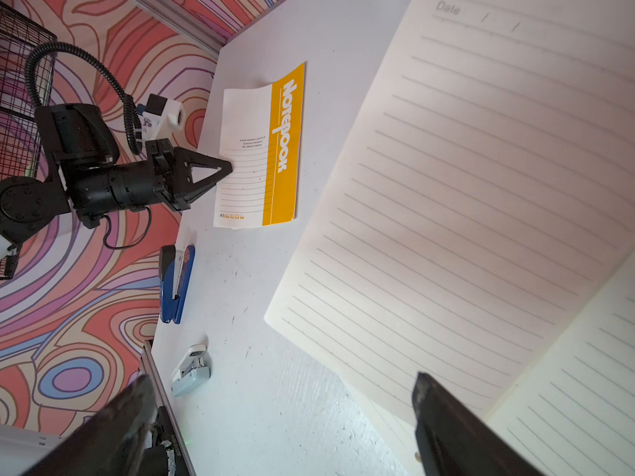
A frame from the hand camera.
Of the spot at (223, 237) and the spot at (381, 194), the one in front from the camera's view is the spot at (381, 194).
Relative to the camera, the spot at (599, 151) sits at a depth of 130 mm.
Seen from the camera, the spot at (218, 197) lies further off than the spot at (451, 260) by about 283 mm.
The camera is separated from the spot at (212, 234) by 474 mm.
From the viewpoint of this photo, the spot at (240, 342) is 360 mm away.
